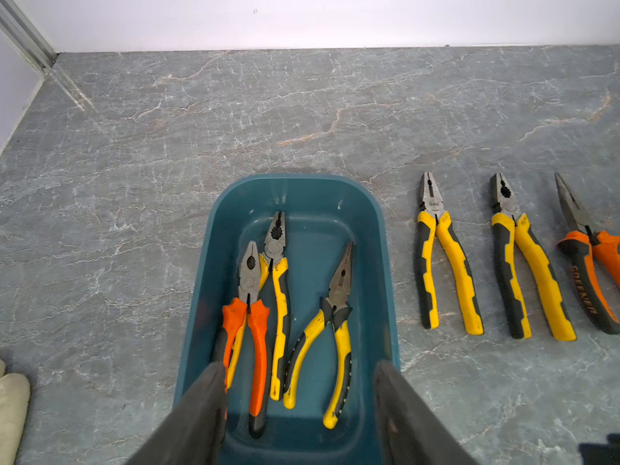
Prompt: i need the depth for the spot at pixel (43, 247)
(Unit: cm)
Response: 30.0 cm

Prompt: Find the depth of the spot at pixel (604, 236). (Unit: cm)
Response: 29.8 cm

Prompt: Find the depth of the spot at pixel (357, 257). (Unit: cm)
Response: 29.4 cm

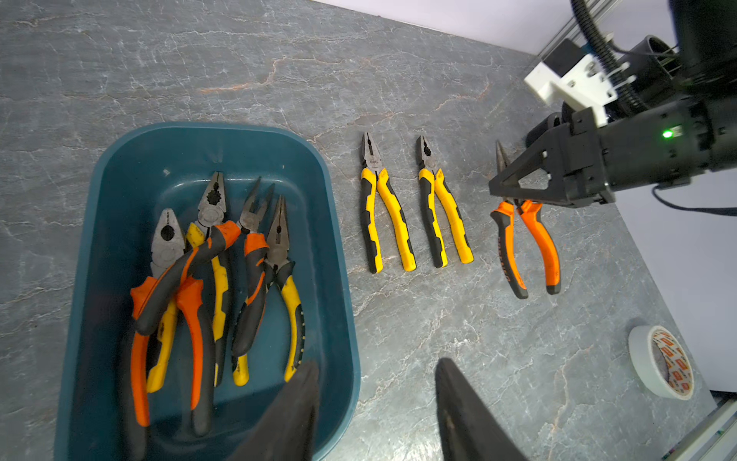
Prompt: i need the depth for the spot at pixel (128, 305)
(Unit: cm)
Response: 19.4 cm

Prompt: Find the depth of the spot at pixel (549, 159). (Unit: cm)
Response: 22.4 cm

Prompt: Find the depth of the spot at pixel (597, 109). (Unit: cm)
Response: 21.3 cm

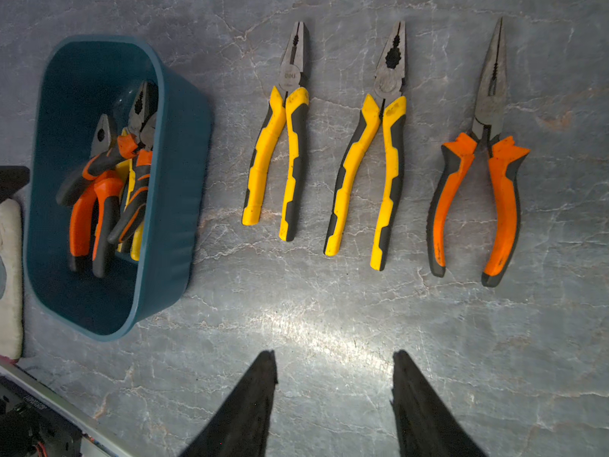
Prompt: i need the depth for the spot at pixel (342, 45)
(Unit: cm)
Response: 21.6 cm

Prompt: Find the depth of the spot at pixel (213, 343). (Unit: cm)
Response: 28.5 cm

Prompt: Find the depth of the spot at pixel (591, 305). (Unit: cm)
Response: 15.5 cm

